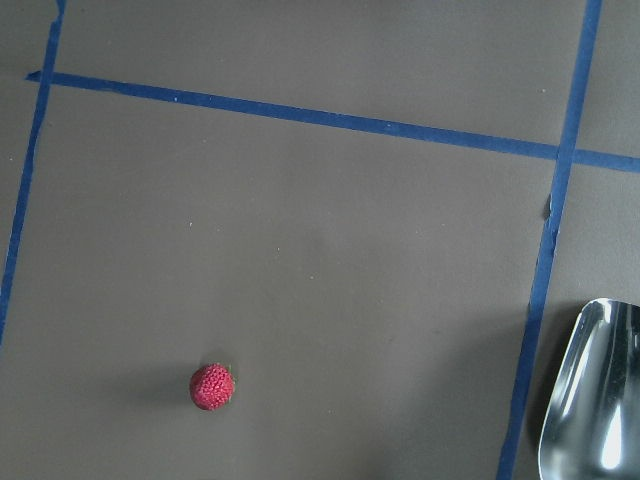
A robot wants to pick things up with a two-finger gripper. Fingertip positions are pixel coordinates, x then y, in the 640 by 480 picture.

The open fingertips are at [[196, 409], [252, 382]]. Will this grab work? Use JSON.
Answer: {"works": true}

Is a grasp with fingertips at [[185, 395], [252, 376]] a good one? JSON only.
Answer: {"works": true}

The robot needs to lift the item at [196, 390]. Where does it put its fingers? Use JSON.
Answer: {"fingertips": [[196, 353], [238, 411]]}

